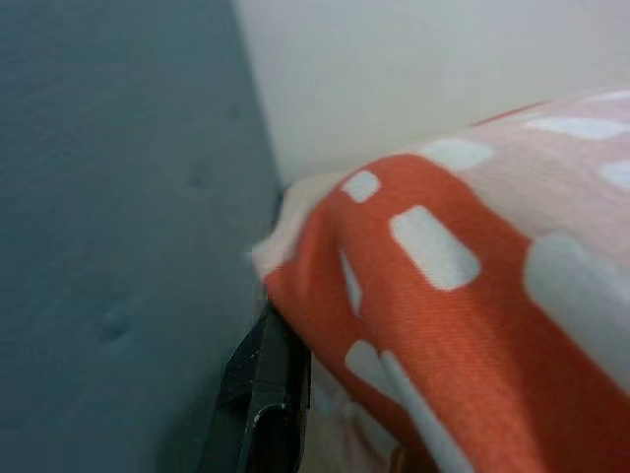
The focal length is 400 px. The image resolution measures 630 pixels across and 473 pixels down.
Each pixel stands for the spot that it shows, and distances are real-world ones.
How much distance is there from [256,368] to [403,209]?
3.8 centimetres

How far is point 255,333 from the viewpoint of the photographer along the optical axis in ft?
0.28

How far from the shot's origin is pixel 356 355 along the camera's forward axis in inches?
2.71

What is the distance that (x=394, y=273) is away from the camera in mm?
61

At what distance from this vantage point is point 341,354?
7.0 centimetres

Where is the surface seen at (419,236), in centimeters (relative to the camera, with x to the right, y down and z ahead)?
(1.6, 0.0, 6.2)

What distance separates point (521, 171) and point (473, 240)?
0.045ft

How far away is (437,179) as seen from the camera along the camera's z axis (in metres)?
0.07

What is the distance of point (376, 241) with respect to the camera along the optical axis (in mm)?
63

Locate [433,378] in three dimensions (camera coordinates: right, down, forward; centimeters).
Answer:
(1.6, 2.0, 5.4)

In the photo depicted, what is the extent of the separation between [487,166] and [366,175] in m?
0.02

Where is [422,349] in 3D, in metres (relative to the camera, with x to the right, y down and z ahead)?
(0.015, 0.016, 0.055)

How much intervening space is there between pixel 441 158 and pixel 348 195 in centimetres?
1.8

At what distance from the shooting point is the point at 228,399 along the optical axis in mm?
70

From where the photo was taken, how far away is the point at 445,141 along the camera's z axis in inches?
2.97

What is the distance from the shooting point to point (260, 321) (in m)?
0.09

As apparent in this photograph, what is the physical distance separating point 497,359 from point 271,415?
0.117ft

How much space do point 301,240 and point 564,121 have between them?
5.1 centimetres
